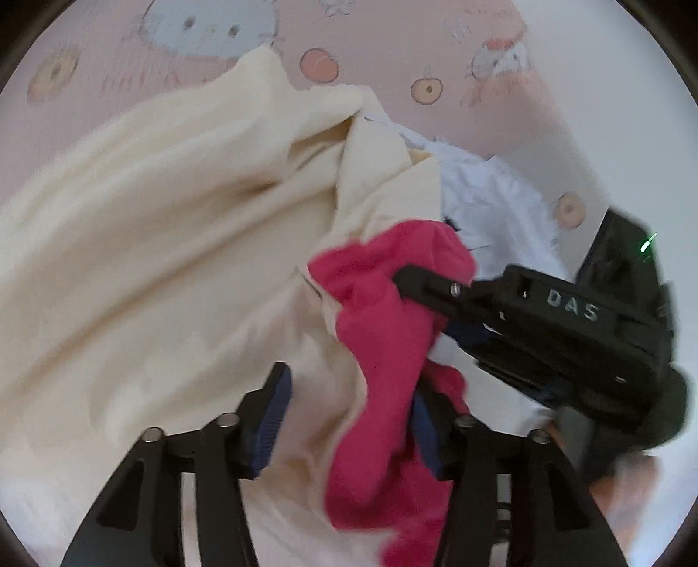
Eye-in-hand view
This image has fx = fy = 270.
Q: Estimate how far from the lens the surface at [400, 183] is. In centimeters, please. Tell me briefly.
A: Around 19.6 cm.
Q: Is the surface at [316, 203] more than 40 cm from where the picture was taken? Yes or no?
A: no
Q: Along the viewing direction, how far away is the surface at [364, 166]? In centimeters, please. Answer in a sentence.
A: That's 19.8 cm.
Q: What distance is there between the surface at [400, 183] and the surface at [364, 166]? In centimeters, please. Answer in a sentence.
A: They're about 3.2 cm apart.
